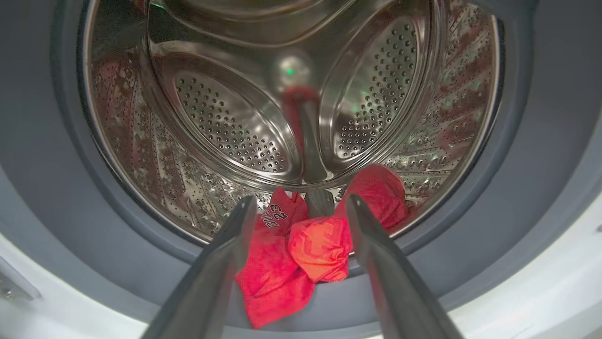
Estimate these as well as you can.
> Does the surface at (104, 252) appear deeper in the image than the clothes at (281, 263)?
no
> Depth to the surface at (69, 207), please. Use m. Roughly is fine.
approximately 0.14 m
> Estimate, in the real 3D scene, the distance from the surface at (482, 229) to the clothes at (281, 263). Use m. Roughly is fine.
approximately 0.17 m
